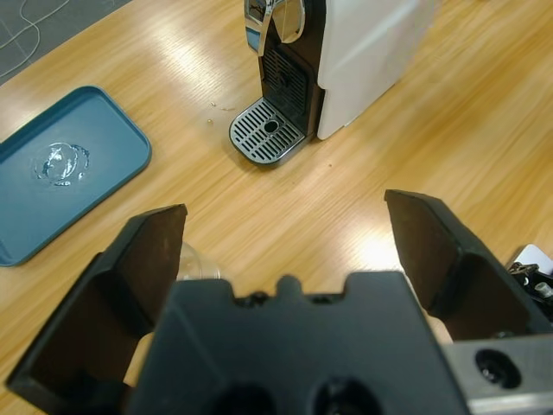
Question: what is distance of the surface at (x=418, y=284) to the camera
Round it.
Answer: Seen from the camera, the surface at (x=418, y=284) lies at a depth of 10 cm.

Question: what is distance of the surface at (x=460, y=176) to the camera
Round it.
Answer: Seen from the camera, the surface at (x=460, y=176) lies at a depth of 34 cm.

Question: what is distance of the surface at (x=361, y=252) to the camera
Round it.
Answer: Seen from the camera, the surface at (x=361, y=252) lies at a depth of 31 cm.

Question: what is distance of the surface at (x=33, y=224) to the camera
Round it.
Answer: Seen from the camera, the surface at (x=33, y=224) lies at a depth of 32 cm.

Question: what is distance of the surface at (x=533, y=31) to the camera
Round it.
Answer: Seen from the camera, the surface at (x=533, y=31) lies at a depth of 41 cm.

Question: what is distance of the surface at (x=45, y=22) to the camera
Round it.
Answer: Seen from the camera, the surface at (x=45, y=22) lies at a depth of 141 cm.

